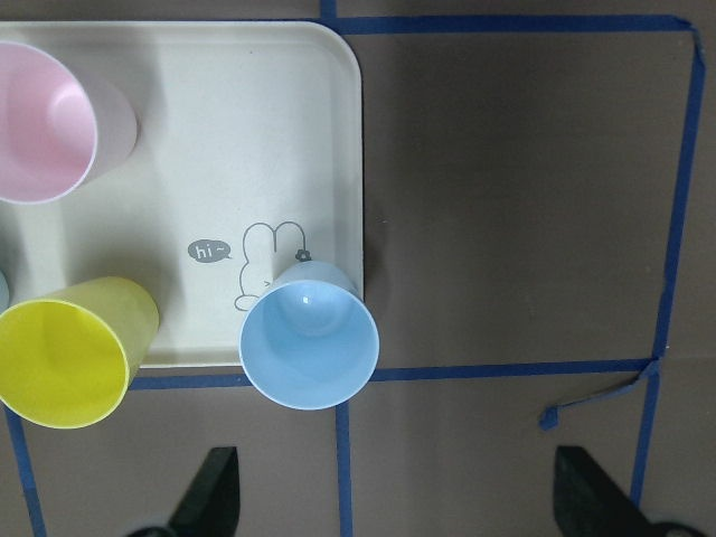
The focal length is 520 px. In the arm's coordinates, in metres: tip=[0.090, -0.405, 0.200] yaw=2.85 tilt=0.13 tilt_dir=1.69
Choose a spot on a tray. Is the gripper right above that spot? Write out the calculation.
Tray: at (237, 187)
Spot straight below the gripper: (372, 321)
Offset right in the picture ≈ -0.082 m
Offset up in the picture ≈ 0.070 m
Picture right, in the arm's axes = (cos(yaw), sin(yaw)) = (cos(2.85), sin(2.85)) = (-0.958, 0.287)
Picture up, in the arm's axes = (-sin(yaw), cos(yaw)) = (-0.287, -0.958)
Move = offset right · picture right + offset up · picture up = -0.082 · (-0.958, 0.287) + 0.070 · (-0.287, -0.958) = (0.058, -0.091) m
Goal = tip + move = (0.090, -0.405) + (0.058, -0.091) = (0.148, -0.496) m
Distance to move = √(0.058² + (-0.091)²) = 0.108 m
Lined up (within 0.02 m)? 0.108 ≥ 0.02, so no
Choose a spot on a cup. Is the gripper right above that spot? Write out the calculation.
Cup: at (75, 341)
Spot straight below the gripper: (372, 321)
Offset right in the picture ≈ -0.187 m
Offset up in the picture ≈ -0.023 m
Picture right, in the arm's axes = (cos(yaw), sin(yaw)) = (cos(2.85), sin(2.85)) = (-0.958, 0.287)
Picture up, in the arm's axes = (-sin(yaw), cos(yaw)) = (-0.287, -0.958)
Move = offset right · picture right + offset up · picture up = -0.187 · (-0.958, 0.287) + (-0.023) · (-0.287, -0.958) = (0.186, -0.032) m
Goal = tip + move = (0.090, -0.405) + (0.186, -0.032) = (0.276, -0.437) m
Distance to move = √(0.186² + (-0.032)²) = 0.189 m
Lined up (within 0.02 m)? 0.189 ≥ 0.02, so no
